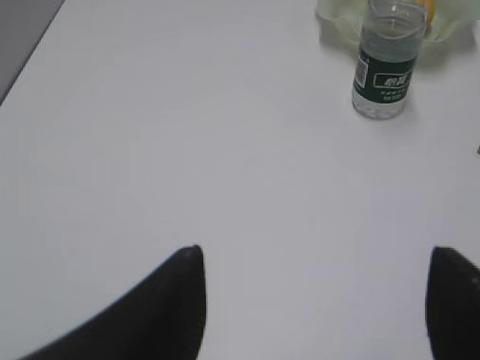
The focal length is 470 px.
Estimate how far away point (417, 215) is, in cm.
41.8
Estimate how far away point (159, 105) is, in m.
0.502
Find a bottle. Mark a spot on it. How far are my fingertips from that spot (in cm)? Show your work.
Where the fingertips would meet: pixel (313, 278), depth ≈ 12.0 cm
Bottle: pixel (393, 28), depth ≈ 42.1 cm
Forward = object depth − fingertip depth = 42.1 − 12.0 = 30.1 cm
Right of the fingertips ≈ 7.8 cm
Down from the fingertips ≈ -14.5 cm
Distance = √(forward² + right² + down²) = √(30.1² + 7.8² + (-14.5)²) = 34.3 cm
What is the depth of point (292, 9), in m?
0.636
